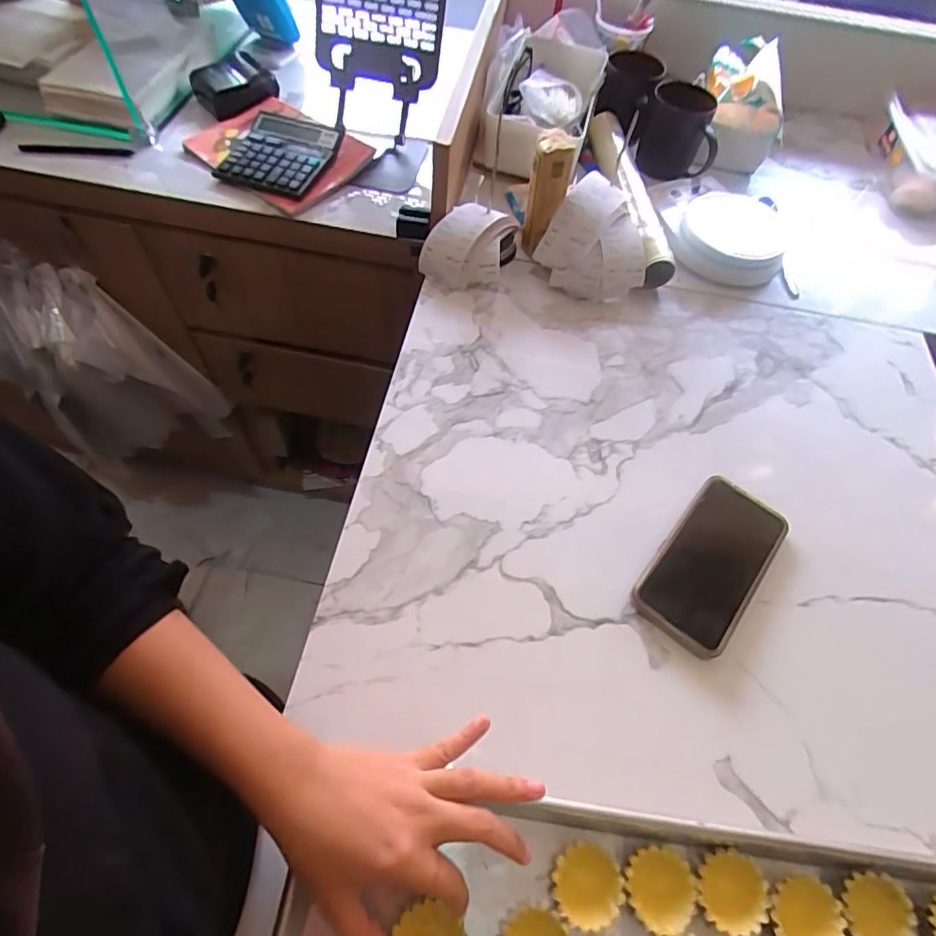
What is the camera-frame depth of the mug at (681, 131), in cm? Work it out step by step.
Edge pixels: (675, 80), (675, 180)
Real size parallel to the image plane ≈ 13.7 cm
Size in pixels = 180 − 80 = 100 px
Focal length ≈ 530 px
Distance = focal length × real size / size in pixels = 530 × 13.7 / 100 = 72.6 cm
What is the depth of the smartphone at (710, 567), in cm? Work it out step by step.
Edge pixels: (757, 500), (668, 634)
Real size parallel to the image plane ≈ 14.1 cm
Size in pixels = √((757 − 668)² + (634 − 500)²) = 161 px
Distance = focal length × real size / size in pixels = 530 × 14.1 / 161 = 46.4 cm
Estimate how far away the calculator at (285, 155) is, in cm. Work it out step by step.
Edge pixels: (230, 141), (329, 166)
Real size parallel to the image plane ≈ 13.8 cm
Size in pixels = √((329 − 230)² + (166 − 141)²) = 102 px
Distance = focal length × real size / size in pixels = 530 × 13.8 / 102 = 71.7 cm
